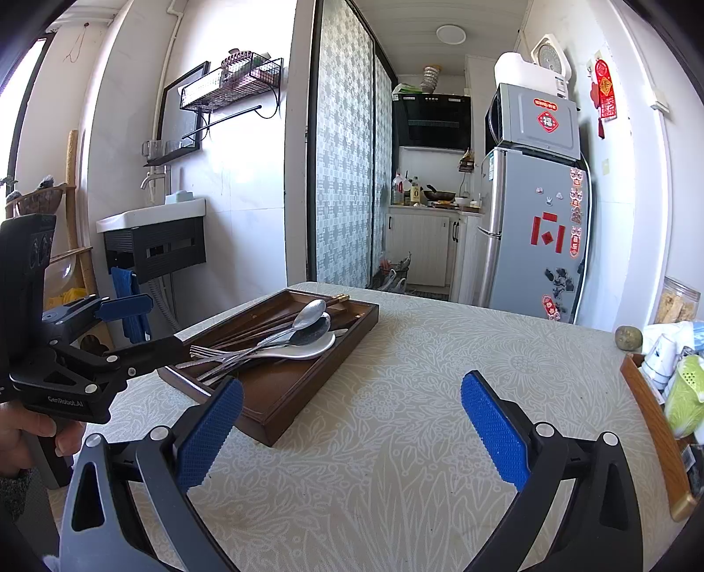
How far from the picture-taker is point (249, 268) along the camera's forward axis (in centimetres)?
90.0

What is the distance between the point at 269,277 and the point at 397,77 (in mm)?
2551

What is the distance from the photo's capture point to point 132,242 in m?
0.65

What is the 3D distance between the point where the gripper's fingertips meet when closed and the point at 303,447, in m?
0.11

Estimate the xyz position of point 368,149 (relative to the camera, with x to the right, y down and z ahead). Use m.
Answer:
(0.118, -0.975, 1.597)

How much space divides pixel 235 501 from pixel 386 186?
2.30 meters

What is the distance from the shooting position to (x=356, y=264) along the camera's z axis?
1.65 metres

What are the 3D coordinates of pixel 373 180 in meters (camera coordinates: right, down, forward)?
(0.161, -0.822, 1.785)

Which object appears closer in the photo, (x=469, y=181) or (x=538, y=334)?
(x=538, y=334)

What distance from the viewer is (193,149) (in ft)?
2.68

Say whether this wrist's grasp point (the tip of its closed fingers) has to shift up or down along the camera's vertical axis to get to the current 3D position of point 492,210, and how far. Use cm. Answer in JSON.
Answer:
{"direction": "up", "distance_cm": 32.5}

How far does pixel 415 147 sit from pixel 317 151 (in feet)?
5.71

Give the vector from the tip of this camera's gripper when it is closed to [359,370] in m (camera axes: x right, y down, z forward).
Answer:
(0.009, 0.048, 0.171)

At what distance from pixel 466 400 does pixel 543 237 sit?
91.4 cm

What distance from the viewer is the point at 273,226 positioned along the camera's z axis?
81.2 cm

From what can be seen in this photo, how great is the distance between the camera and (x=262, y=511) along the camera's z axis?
0.431 ft

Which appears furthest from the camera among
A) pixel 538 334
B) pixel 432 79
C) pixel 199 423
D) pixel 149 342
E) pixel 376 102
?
pixel 432 79

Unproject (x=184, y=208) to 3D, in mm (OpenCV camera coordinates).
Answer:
(-603, -319, 803)

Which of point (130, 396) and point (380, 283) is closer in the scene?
point (130, 396)

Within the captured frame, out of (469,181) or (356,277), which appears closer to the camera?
(356,277)

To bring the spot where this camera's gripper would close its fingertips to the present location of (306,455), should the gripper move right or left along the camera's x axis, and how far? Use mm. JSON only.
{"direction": "left", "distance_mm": 36}

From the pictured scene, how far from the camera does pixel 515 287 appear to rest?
0.83 meters

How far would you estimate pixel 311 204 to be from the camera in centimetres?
101.7

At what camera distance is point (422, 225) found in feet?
6.92

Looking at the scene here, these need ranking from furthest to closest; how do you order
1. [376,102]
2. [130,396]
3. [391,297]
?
[376,102]
[391,297]
[130,396]

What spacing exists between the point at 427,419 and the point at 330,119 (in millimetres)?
1233

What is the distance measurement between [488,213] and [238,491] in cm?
100.3
